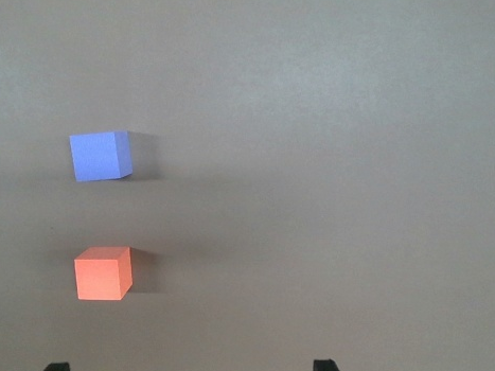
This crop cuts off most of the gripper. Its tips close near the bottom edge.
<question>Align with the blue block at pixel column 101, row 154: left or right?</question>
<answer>Left, that's it.</answer>
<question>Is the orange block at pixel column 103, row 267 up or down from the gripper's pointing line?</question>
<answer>In the gripper frame, the vertical direction toward the orange block at pixel column 103, row 267 is down.</answer>
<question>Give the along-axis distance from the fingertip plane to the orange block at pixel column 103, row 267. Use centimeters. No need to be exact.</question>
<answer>Approx. 40 cm.</answer>
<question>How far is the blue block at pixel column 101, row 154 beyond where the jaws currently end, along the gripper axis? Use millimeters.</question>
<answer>382 mm in the pointing direction.</answer>
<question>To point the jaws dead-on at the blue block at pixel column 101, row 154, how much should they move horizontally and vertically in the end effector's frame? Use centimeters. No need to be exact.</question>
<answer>The alignment correction needed for the blue block at pixel column 101, row 154 in gripper coordinates is 14 cm to the left and 10 cm up.</answer>
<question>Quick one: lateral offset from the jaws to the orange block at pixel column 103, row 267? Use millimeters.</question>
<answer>147 mm to the left to line up with the orange block at pixel column 103, row 267.</answer>
